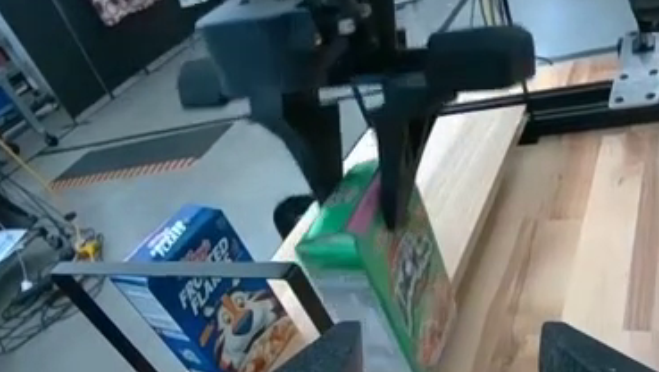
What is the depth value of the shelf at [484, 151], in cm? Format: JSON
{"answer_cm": 55.9}
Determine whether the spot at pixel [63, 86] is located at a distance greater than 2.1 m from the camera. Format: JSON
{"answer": true}
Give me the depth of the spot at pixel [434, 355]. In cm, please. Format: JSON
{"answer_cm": 34.9}
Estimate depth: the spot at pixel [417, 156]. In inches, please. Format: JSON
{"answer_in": 12.0}
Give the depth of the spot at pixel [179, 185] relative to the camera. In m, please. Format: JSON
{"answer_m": 3.369}
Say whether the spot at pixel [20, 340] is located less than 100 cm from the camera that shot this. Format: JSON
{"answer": false}
